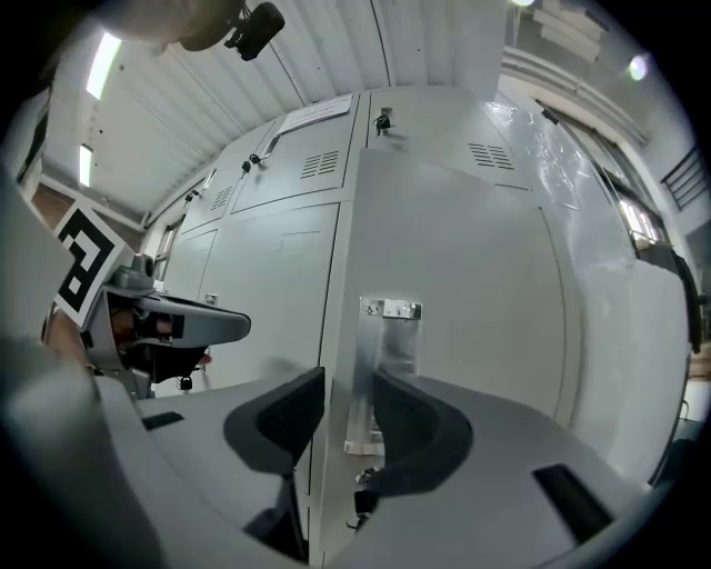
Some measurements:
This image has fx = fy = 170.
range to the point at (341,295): 18.8 centimetres.
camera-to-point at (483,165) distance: 17.9 centimetres.
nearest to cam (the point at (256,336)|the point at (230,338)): The point at (230,338).
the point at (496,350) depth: 13.7 centimetres.
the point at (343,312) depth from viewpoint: 18.1 centimetres.
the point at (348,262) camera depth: 19.3 centimetres.
